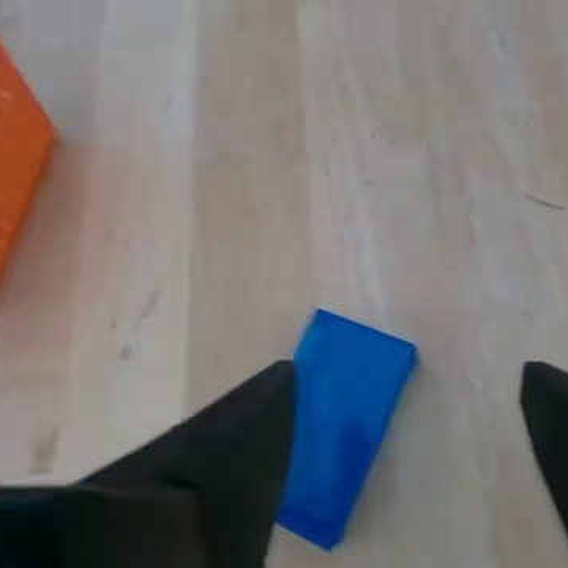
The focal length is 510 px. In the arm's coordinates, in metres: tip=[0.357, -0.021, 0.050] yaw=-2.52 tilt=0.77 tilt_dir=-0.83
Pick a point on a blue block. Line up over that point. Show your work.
Blue block: pixel (344, 418)
Spot straight below the gripper: (414, 420)
Error right in the picture ≈ -0.020 m
Error up in the picture ≈ -0.002 m
Picture right, in the arm's axes = (cos(yaw), sin(yaw)) = (cos(-2.52), sin(-2.52)) = (-0.813, -0.582)
Picture up, in the arm's axes = (-sin(yaw), cos(yaw)) = (0.582, -0.813)
Move = error right · picture right + error up · picture up = -0.020 · (-0.813, -0.582) + (-0.002) · (0.582, -0.813) = (0.015, 0.013) m
Goal = tip + move = (0.357, -0.021) + (0.015, 0.013) = (0.372, -0.008) m
Length of the move = √(0.015² + 0.013²) = 0.01985 m
Lined up before the move (within 0.02 m)? 0.01985 < 0.02, so yes
